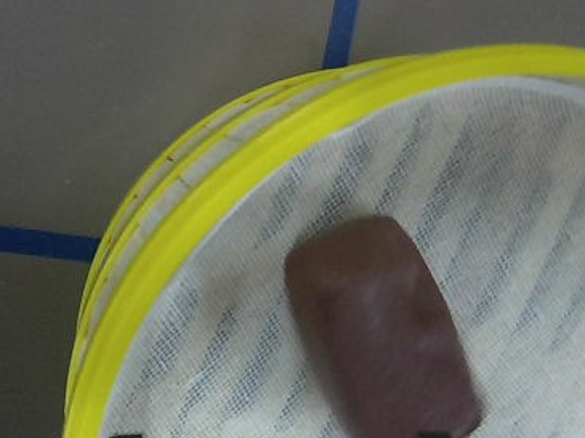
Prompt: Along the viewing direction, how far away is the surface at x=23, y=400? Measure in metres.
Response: 0.283 m

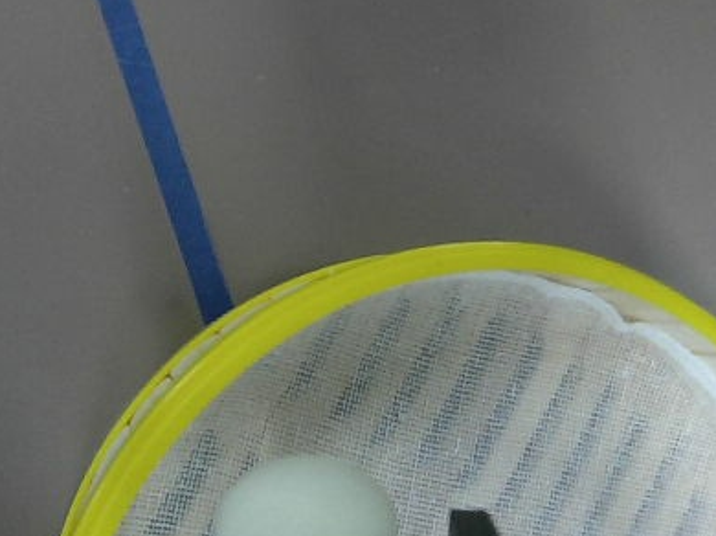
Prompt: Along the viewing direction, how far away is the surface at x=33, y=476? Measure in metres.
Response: 0.236 m

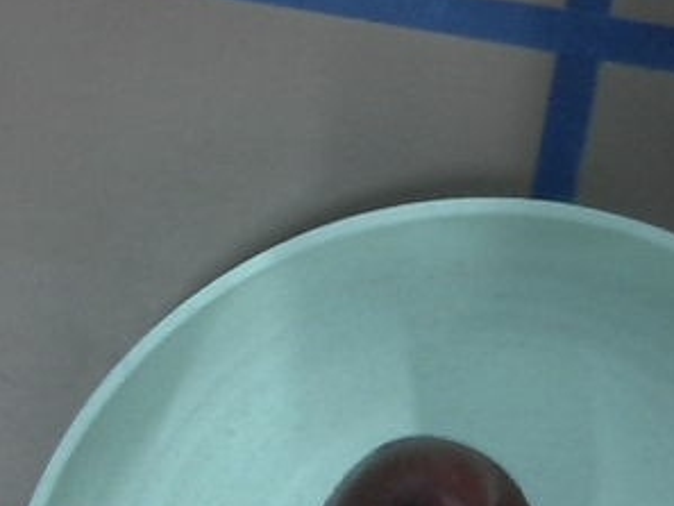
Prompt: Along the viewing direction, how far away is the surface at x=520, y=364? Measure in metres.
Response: 0.230 m

